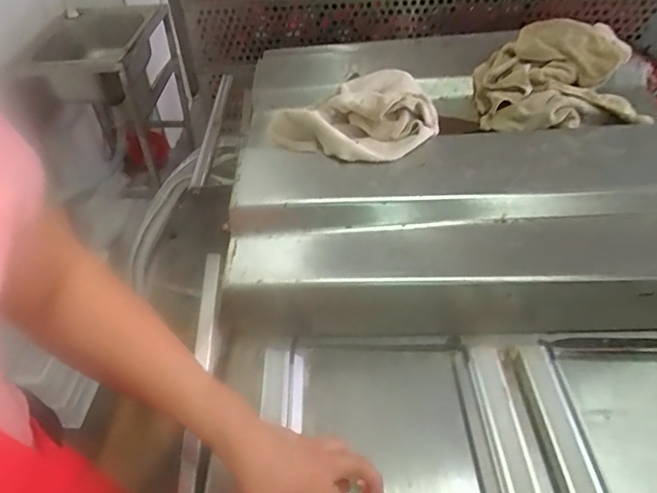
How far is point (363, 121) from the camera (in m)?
0.691
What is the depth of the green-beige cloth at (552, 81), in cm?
73.9
